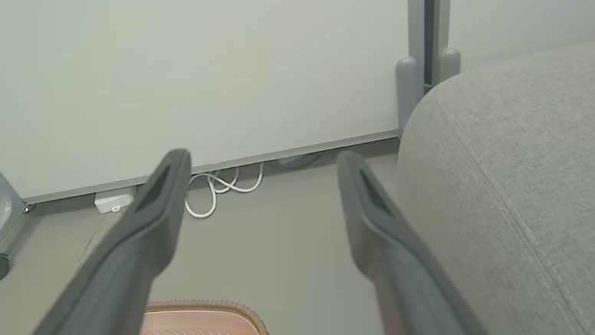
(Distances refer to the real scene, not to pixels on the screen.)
Point column 477, row 170 and point column 96, row 128 are 28.6 in apart.
Along the camera's viewing axis, point column 474, row 175 is 12.8 in out.
The nearer to the camera, of point column 590, row 185 and point column 211, row 313, is point column 590, row 185.
Checking point column 557, row 330 against point column 96, row 128, the one with less depth is point column 557, row 330.
